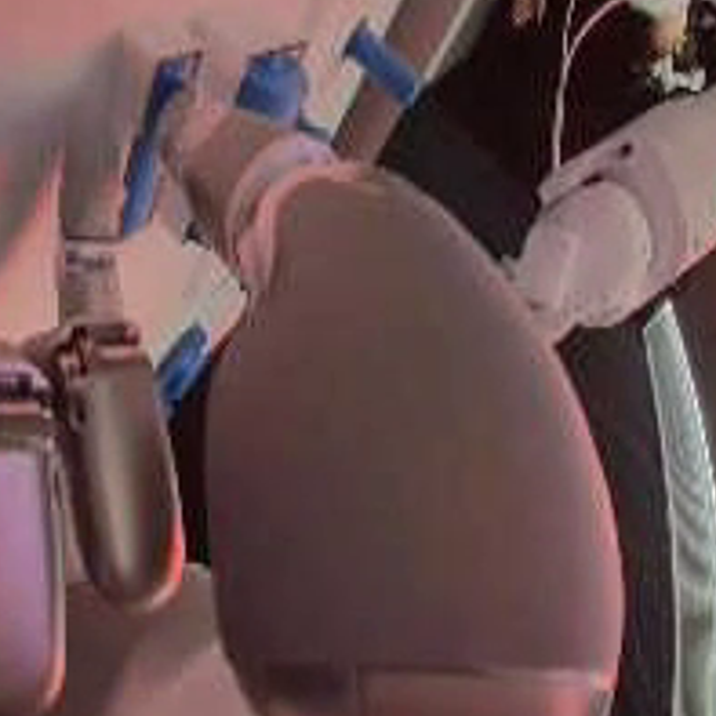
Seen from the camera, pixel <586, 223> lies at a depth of 36.7 centimetres.
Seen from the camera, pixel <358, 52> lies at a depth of 23.9 centimetres.
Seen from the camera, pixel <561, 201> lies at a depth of 38.9 centimetres.
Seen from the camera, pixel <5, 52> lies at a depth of 6.9 centimetres.
